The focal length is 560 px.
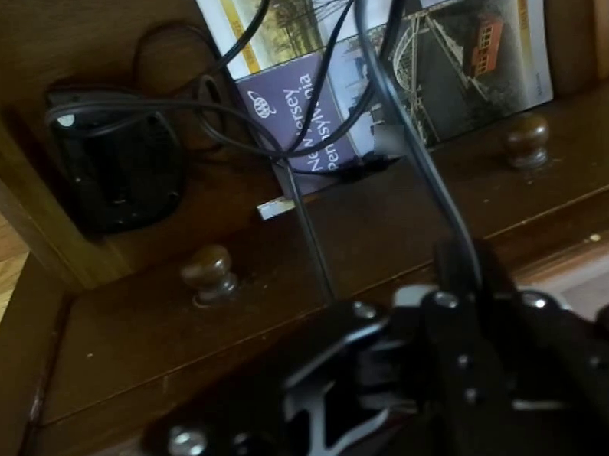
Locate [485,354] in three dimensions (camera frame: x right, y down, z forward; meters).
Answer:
(0.032, 0.023, 0.098)

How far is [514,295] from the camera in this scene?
0.13 meters

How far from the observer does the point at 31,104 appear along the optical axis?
36.5cm

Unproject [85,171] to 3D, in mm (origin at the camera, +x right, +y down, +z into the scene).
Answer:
(-132, -35, 354)

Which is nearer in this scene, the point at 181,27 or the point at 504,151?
the point at 504,151

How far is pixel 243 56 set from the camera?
362 mm

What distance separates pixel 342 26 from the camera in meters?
0.36

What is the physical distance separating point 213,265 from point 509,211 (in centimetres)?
15.2

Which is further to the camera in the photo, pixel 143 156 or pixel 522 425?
pixel 143 156

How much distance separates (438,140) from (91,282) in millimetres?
257

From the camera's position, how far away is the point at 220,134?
387 millimetres

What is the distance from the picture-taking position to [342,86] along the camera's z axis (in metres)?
0.38

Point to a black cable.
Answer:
(424, 164)

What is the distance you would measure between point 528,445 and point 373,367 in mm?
46

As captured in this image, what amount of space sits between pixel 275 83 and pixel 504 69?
16.5cm

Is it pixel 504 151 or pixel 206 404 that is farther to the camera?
pixel 504 151

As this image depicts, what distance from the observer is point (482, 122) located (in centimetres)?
41.1

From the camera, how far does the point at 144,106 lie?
13.13 inches
